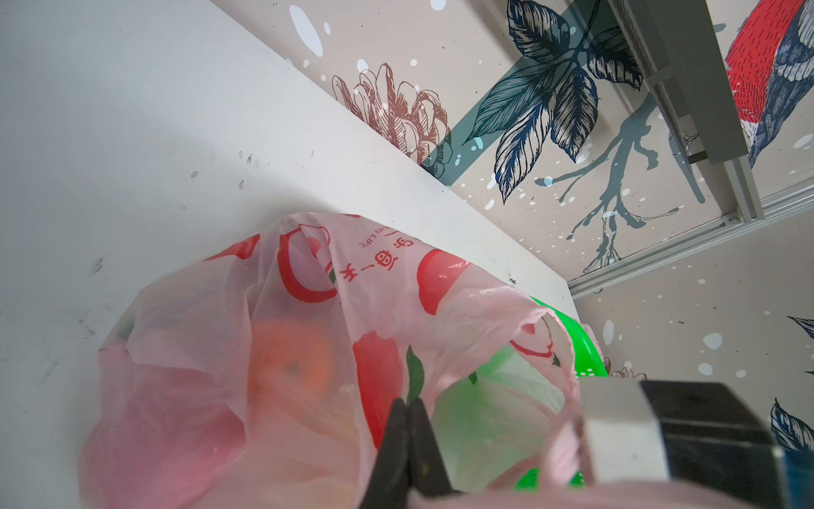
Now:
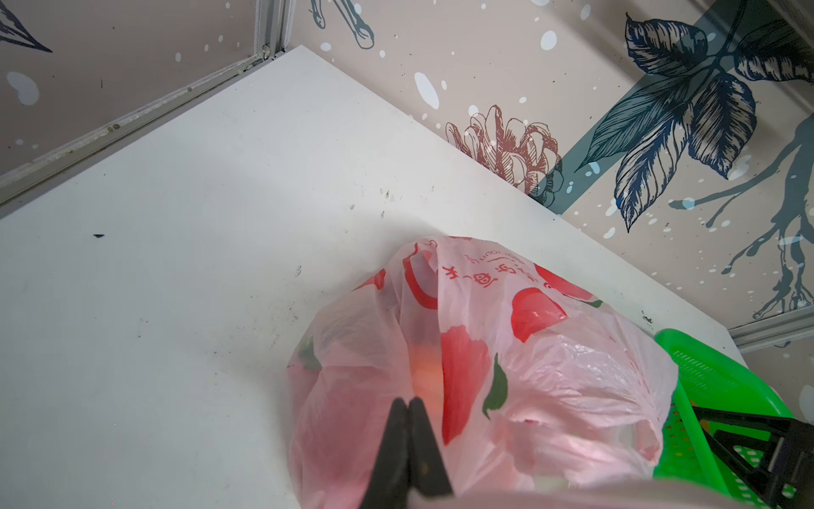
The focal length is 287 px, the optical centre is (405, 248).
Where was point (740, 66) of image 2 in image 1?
[591, 64]
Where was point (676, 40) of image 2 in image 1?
[547, 27]
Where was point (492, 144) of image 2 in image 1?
[384, 107]
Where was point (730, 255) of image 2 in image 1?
[572, 225]
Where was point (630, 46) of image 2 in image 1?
[510, 24]
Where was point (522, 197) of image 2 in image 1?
[415, 168]
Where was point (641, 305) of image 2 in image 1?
[508, 269]
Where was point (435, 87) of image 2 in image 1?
[317, 29]
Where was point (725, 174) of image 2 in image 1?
[574, 158]
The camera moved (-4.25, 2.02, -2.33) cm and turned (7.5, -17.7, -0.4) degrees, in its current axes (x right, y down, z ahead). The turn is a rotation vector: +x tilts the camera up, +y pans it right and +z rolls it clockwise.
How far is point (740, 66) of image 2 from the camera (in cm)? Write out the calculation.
In image 1: (591, 64)
Lens distortion: small, but non-square pixels can throw off triangulation
Estimated depth ≈ 41.0 cm
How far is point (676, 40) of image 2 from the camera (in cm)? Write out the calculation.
In image 1: (547, 27)
Lens distortion: small, but non-square pixels can throw off triangulation
Estimated depth ≈ 40.7 cm
